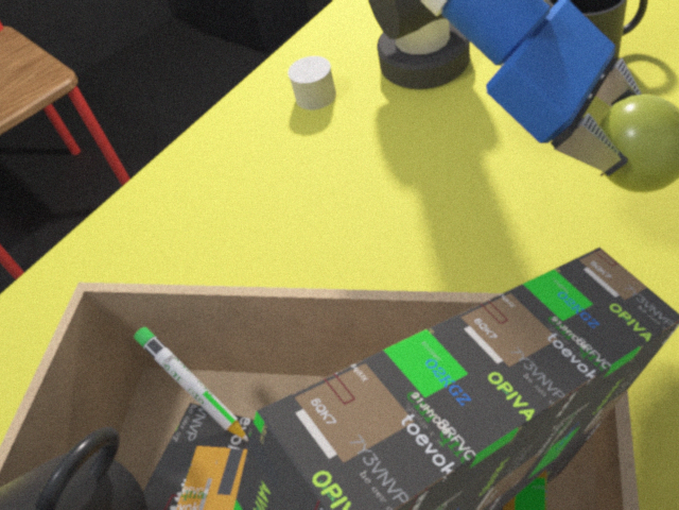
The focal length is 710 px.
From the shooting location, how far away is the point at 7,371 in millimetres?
670

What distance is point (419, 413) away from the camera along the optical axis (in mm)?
270

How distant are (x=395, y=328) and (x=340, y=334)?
0.045 metres

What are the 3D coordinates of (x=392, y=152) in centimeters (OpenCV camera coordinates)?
(5.7, -11.1, 76.4)

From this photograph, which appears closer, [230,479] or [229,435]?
[230,479]

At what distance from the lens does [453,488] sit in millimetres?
273

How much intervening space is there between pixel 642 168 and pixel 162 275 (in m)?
0.454

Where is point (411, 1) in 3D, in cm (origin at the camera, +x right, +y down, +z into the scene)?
(7.5, -26.5, 73.8)

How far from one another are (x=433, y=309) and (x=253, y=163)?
0.366m

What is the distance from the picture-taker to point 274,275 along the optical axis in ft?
2.247

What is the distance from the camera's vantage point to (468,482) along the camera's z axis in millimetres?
284

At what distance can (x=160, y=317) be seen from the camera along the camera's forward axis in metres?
0.565

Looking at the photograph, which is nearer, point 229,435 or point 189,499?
point 189,499

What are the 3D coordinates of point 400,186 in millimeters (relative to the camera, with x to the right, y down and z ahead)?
(63, -71, 730)

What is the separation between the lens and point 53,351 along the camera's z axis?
0.521m

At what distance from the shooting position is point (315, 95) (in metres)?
0.816

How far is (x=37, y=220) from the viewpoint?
2.180m

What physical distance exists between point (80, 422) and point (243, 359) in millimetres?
133

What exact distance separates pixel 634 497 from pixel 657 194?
14.49 inches

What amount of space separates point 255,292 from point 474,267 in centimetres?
22.6
